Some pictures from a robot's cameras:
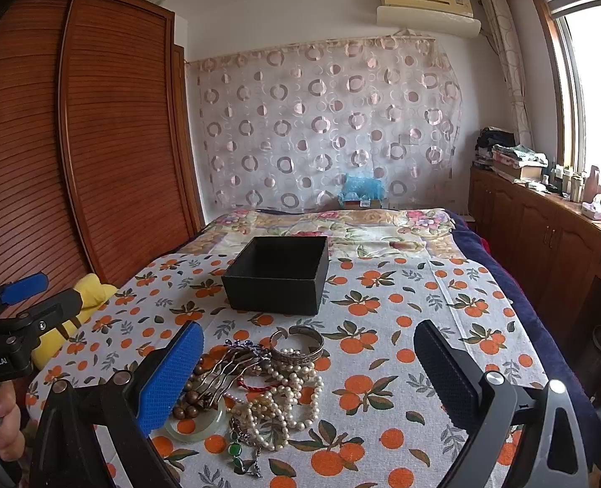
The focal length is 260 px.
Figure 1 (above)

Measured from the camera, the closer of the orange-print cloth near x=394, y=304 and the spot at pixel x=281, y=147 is the orange-print cloth near x=394, y=304.
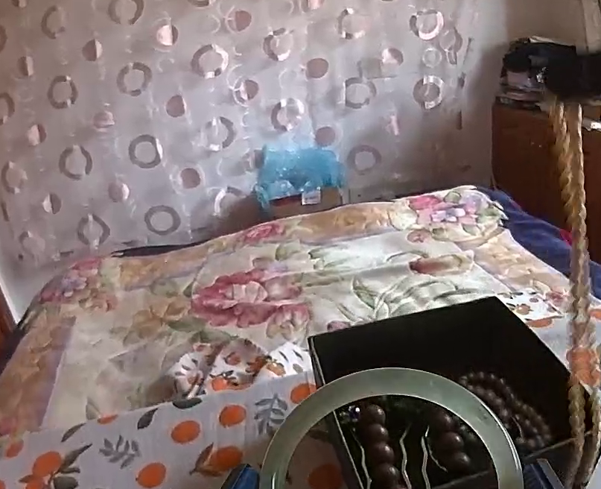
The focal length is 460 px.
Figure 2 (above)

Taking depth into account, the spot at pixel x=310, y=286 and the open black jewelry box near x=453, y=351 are 776 mm apart.
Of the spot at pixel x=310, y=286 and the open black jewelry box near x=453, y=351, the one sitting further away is the spot at pixel x=310, y=286.
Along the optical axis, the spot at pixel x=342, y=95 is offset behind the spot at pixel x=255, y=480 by 1875 mm.
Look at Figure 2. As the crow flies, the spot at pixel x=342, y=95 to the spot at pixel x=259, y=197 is 579 mm.
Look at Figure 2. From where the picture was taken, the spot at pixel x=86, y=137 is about 1815 mm away.
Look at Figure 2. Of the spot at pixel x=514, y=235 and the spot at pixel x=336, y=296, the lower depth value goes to the spot at pixel x=336, y=296.
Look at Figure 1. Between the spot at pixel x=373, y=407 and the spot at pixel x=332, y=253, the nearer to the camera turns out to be the spot at pixel x=373, y=407.
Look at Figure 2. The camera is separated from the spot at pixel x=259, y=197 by 1996 mm.
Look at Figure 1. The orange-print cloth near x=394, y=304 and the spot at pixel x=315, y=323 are 112 mm apart.
